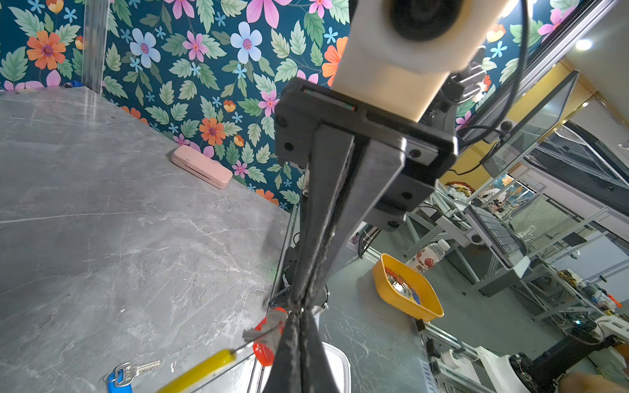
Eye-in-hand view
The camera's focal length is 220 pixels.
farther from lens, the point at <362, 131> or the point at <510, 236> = the point at <510, 236>
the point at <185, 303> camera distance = 15.7 inches
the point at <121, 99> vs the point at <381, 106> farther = the point at <121, 99>
